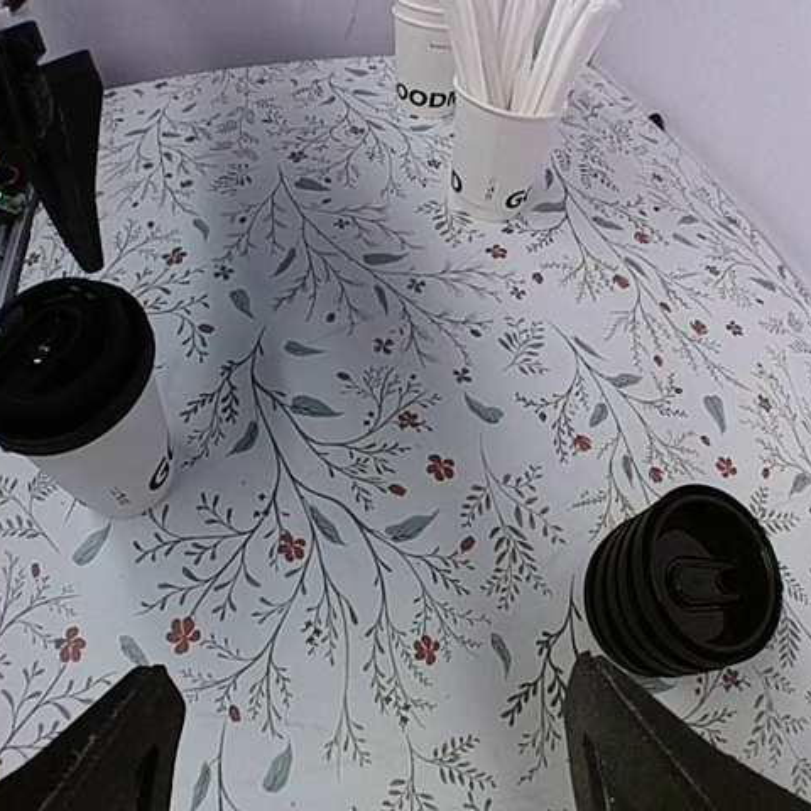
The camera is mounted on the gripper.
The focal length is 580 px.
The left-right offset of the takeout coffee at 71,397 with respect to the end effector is 11.2 centimeters to the left.
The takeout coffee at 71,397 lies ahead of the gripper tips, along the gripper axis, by 12.3 centimeters.
